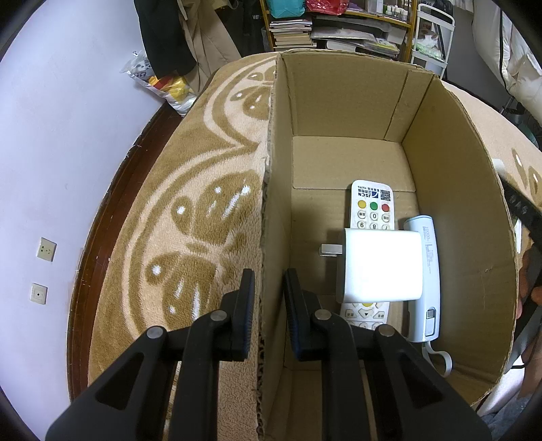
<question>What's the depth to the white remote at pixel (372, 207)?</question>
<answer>I'd estimate 16 centimetres.</answer>
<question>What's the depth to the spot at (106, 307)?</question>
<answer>I'd estimate 20 centimetres.</answer>
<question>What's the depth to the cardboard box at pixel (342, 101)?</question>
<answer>I'd estimate 16 centimetres.</answer>
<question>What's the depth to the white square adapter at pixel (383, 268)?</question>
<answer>I'd estimate 12 centimetres.</answer>
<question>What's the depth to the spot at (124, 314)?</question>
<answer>I'd estimate 20 centimetres.</answer>
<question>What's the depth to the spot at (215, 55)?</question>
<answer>I'd estimate 73 centimetres.</answer>
